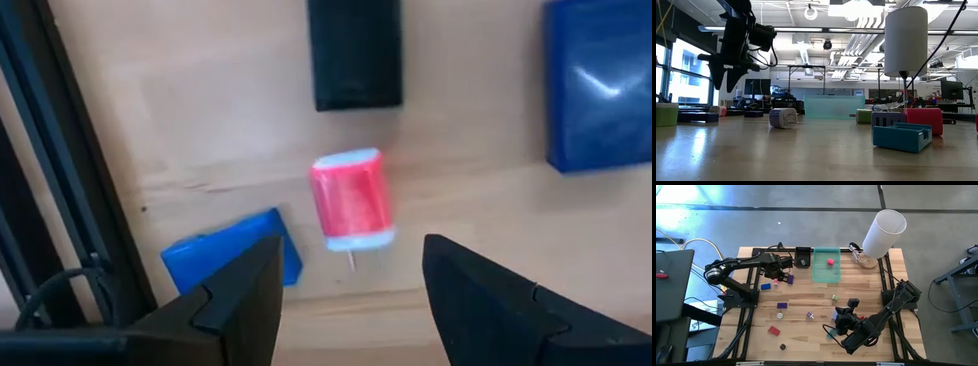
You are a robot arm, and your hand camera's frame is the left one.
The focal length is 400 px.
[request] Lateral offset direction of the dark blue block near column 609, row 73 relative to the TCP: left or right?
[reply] right
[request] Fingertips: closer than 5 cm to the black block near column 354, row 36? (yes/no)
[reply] no
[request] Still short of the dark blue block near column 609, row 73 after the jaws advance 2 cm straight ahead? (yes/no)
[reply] yes
